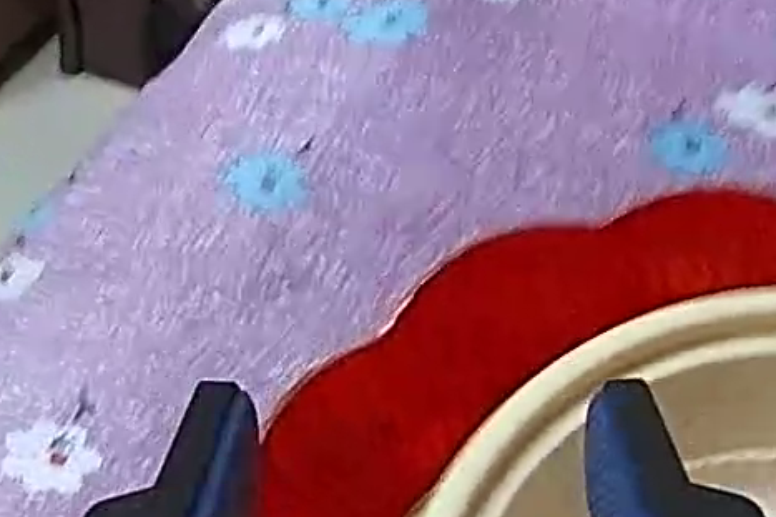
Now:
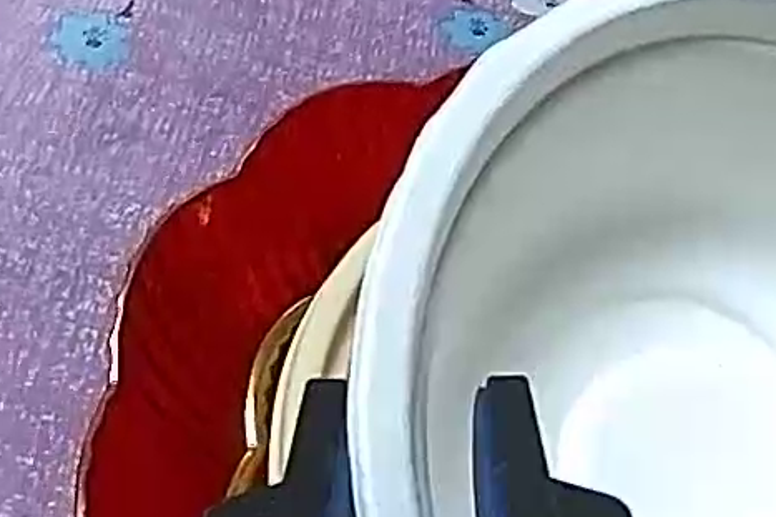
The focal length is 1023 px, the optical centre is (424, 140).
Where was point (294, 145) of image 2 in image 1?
[453, 300]
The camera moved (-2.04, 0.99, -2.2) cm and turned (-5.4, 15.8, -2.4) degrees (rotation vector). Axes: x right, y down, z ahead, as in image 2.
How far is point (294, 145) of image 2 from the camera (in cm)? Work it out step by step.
Same point in image 1: (453, 300)
Lens distortion: small
Without the rotation = (453, 300) rotated by (5.4, -15.8, 2.4) degrees = (162, 200)
Parallax in x = 162 − 294 = -132 px
Pixels from centre = 162 − 424 = -262 px
Depth = (focal length × move right − pixels from centre × move ahead) ÷ parallax = (1023 × (-2.04) − (-262) × (-2.2)) ÷ (-132) = (-2086.92 − 576.4) ÷ (-132) = -2663.32 ÷ (-132) = 20.2 cm
